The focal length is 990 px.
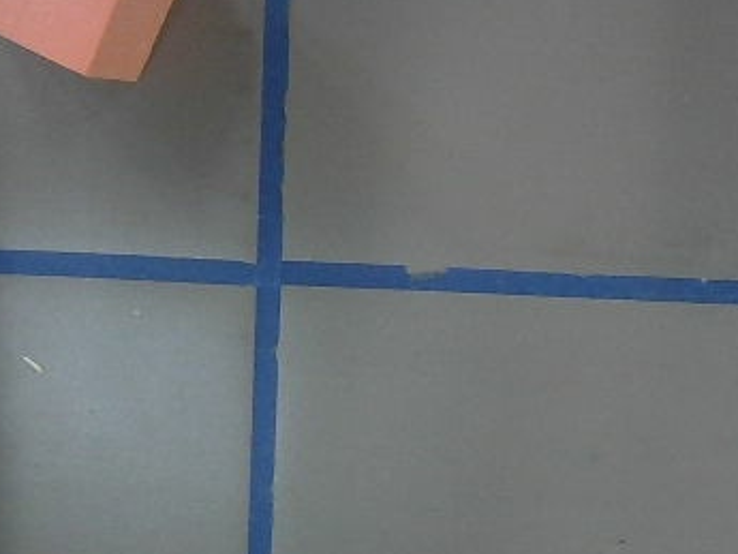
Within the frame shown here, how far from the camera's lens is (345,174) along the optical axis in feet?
1.285

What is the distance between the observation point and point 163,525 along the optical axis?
41.9 cm

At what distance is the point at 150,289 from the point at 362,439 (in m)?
0.104

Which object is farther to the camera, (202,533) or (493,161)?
(202,533)

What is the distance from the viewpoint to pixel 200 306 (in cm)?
40.3

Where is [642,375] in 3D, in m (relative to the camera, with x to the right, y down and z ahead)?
(0.112, 0.040, 0.400)

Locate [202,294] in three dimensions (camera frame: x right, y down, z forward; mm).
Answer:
(-66, 7, 402)

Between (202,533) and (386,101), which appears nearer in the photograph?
(386,101)

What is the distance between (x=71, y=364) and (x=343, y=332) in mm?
110

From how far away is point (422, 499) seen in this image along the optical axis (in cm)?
41.3

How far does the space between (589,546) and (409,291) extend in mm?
133

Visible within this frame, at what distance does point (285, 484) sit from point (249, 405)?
37 millimetres

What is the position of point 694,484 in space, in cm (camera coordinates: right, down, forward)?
(13.6, 8.7, 40.7)

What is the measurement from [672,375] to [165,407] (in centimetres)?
20.7

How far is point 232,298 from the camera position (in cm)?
40.2

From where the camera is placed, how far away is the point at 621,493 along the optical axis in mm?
409

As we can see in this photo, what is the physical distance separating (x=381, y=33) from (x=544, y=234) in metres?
0.101

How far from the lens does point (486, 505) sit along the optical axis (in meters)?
0.412

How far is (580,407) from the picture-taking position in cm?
40.3

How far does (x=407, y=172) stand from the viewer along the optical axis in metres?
0.390
